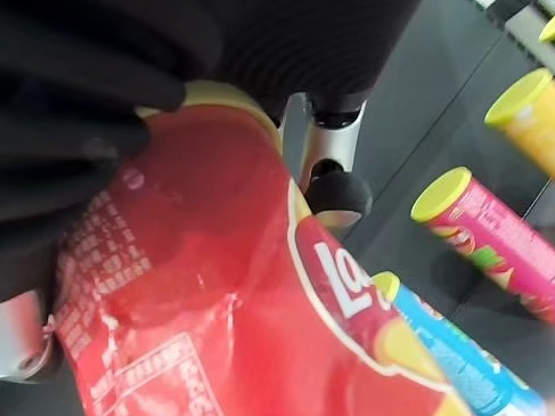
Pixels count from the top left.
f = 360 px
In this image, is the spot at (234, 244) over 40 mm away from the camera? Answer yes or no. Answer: yes
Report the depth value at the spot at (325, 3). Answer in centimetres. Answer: 6.7 cm
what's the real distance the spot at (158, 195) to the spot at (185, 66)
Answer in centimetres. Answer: 2.8 cm
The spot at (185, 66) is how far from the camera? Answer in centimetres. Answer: 6.3 cm
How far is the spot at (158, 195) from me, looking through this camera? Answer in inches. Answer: 3.0 in
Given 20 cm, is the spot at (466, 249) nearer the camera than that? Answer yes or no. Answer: no
